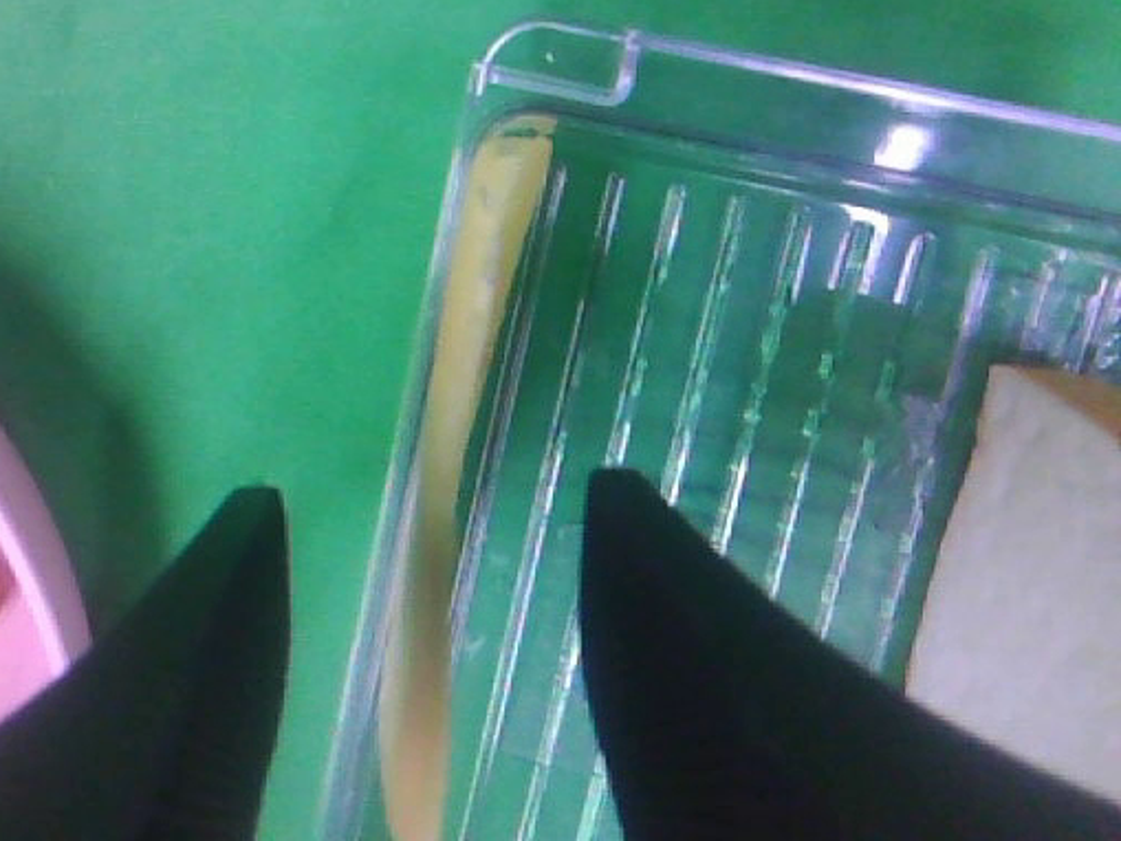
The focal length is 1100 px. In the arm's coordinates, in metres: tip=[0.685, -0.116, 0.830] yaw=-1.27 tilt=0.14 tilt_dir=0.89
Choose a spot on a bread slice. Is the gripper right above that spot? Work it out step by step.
Bread slice: pixel (1016, 654)
Where the gripper would land: (443, 335)
Gap right in the picture ≈ 0.090 m
Gap up in the picture ≈ -0.038 m
Picture right, in the arm's axes = (cos(yaw), sin(yaw)) = (cos(-1.27), sin(-1.27)) = (0.296, -0.955)
Picture up, in the arm's axes = (-sin(yaw), cos(yaw)) = (0.955, 0.296)
Move = gap right · picture right + gap up · picture up = 0.090 · (0.296, -0.955) + (-0.038) · (0.955, 0.296) = (-0.010, -0.097) m
New position = tip + move = (0.685, -0.116) + (-0.010, -0.097) = (0.675, -0.213) m
Distance to move = √((-0.010)² + (-0.097)²) = 0.098 m
Lined up (within 0.02 m)? 0.098 ≥ 0.02, so no
